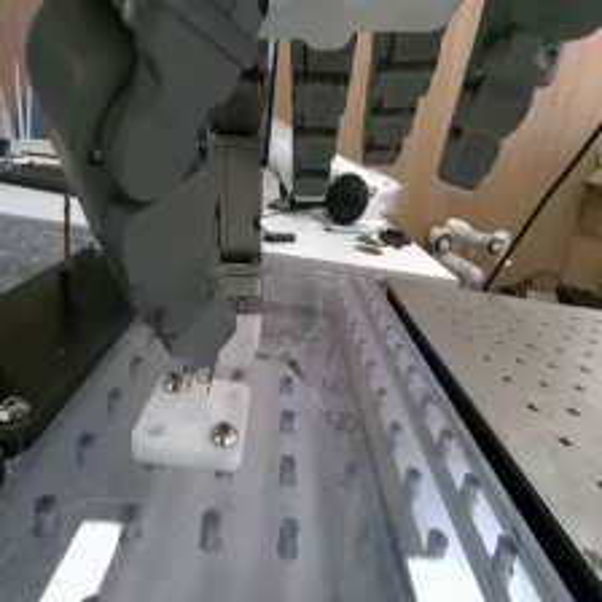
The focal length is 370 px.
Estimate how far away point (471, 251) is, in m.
2.62
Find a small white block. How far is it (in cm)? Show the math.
Position in the image: (189, 444)
Endpoints: (140, 415), (246, 429)
Span in the image = √((246 - 140)² + (429 - 415)²) = 107 px
Real span ≈ 4.0 cm
Distance = focal length × real span / span in the image = 370 × 4.0 / 107 = 13.8 cm
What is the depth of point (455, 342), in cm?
26.2
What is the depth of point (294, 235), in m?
0.73
